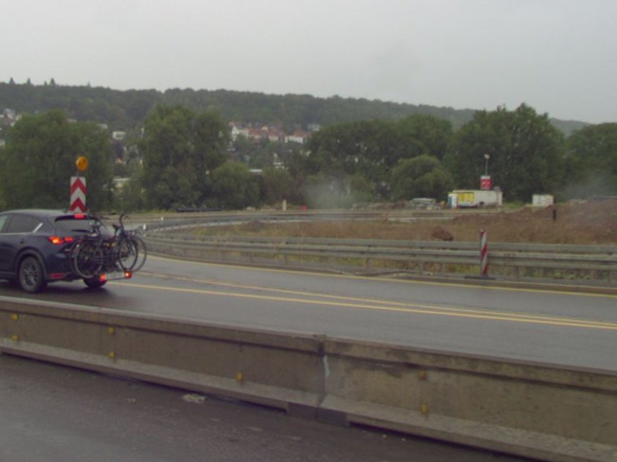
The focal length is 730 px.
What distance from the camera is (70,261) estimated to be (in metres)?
13.1

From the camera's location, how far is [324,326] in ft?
33.6

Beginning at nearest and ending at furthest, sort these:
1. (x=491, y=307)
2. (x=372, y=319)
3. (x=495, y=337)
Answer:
(x=495, y=337)
(x=372, y=319)
(x=491, y=307)

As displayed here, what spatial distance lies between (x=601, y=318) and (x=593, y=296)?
12.7ft

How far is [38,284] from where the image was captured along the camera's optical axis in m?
13.6

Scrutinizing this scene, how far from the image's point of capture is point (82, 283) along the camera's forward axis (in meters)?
13.0

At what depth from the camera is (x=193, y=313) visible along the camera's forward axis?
11316 mm

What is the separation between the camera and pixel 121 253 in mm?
13082

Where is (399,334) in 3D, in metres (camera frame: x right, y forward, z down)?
(1.11, 9.70, 1.28)

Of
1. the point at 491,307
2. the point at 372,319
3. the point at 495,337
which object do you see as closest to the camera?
the point at 495,337

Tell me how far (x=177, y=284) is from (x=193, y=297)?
2.46m

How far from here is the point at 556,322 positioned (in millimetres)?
11232

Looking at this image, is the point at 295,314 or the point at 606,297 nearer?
the point at 295,314

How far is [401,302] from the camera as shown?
13385 mm

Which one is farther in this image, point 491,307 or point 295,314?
point 491,307

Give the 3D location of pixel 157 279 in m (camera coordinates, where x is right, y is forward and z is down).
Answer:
(-2.82, 13.39, 0.88)

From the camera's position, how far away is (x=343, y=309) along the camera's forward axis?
12.4 meters

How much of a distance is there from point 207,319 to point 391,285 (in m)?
7.34

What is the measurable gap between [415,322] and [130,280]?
5299mm

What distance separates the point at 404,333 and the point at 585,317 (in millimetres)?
3539

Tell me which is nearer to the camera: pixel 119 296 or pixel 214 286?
pixel 119 296

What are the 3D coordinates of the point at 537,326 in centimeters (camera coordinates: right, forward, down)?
(305, 1066, 126)

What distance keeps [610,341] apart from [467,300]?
4.55 meters
